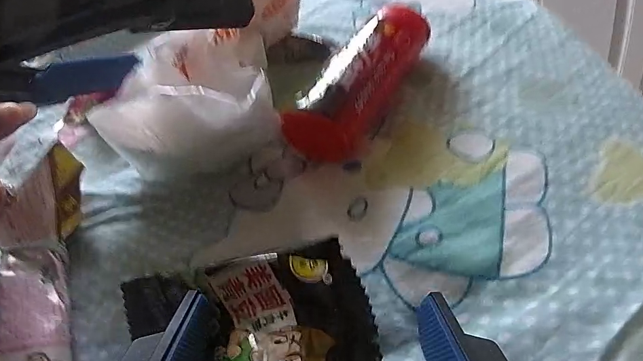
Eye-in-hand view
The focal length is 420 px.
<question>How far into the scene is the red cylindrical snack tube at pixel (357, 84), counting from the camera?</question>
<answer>Maybe 16.3 cm.</answer>
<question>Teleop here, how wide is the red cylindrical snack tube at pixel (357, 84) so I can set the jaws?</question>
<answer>The red cylindrical snack tube at pixel (357, 84): about 3.4 cm.</answer>
